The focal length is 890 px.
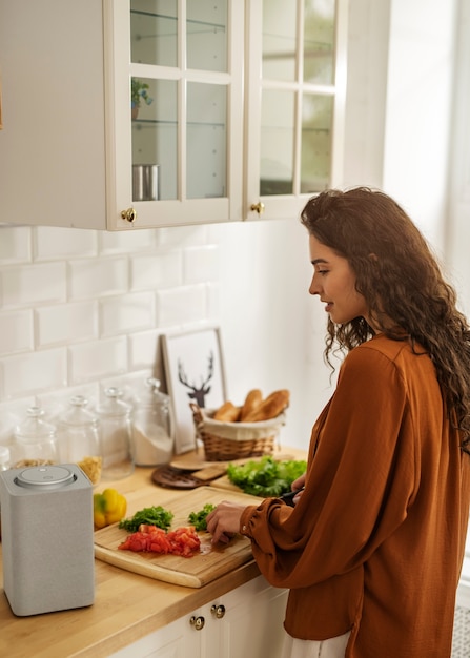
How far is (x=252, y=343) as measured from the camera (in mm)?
3156

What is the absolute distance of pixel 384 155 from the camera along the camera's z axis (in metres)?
2.91

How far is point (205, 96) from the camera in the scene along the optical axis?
216 cm

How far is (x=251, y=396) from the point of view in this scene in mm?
2740

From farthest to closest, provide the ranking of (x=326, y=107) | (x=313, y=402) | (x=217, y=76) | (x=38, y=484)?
(x=313, y=402) > (x=326, y=107) > (x=217, y=76) > (x=38, y=484)

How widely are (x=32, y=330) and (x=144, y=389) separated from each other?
452 mm

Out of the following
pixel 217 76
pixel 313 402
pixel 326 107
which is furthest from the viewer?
pixel 313 402

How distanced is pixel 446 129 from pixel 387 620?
75.5 inches

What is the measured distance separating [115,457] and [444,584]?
1.11 metres

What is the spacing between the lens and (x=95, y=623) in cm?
173

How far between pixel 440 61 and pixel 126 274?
4.37ft

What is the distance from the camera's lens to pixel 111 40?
1847 mm

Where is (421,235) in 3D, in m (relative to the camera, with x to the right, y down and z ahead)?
(0.38, -0.19, 1.84)

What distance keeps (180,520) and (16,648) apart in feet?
2.09

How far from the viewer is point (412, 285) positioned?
181 cm

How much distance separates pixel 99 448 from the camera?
2492 millimetres

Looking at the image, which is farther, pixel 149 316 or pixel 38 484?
pixel 149 316

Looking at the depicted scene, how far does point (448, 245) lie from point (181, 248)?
3.32 ft

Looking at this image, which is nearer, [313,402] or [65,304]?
[65,304]

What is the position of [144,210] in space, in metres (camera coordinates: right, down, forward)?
(-0.20, -0.27, 2.00)

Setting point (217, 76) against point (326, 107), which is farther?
point (326, 107)

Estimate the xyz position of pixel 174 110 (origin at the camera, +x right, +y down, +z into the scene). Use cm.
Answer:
(-14, -51, 209)

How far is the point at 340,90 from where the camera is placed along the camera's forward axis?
2.60 m
